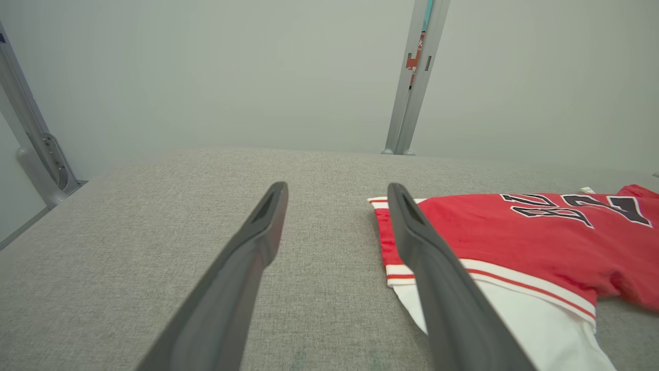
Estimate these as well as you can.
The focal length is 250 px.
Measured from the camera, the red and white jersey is twenty centimetres away.
